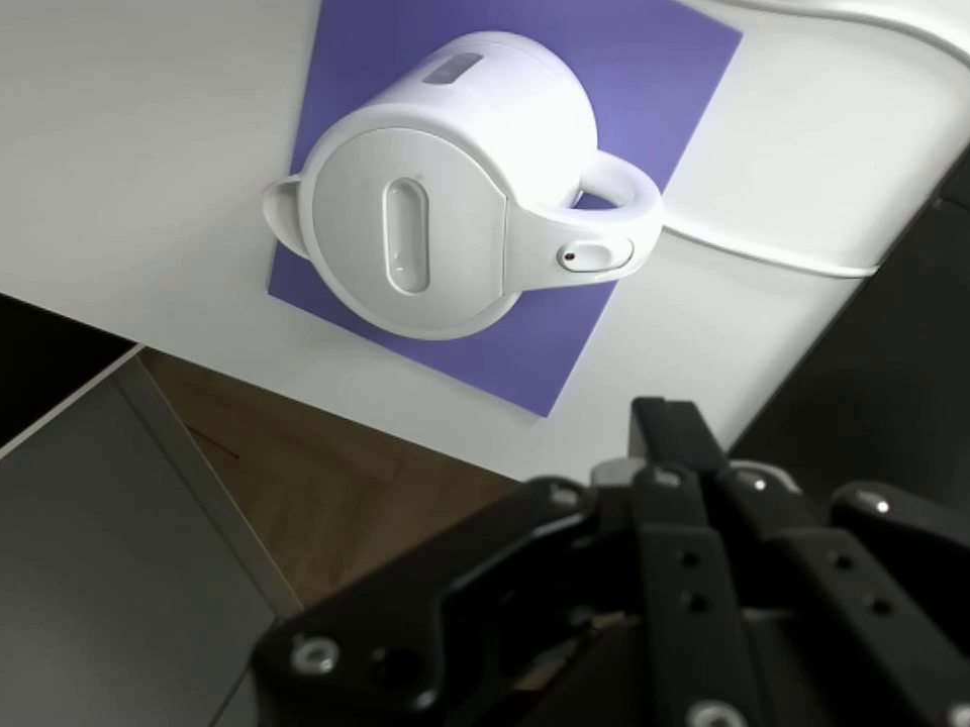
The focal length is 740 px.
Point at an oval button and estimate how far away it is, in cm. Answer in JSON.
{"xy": [594, 254], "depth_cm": 35.6}
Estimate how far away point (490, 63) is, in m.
0.409
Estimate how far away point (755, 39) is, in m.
0.446
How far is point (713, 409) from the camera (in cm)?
59.2
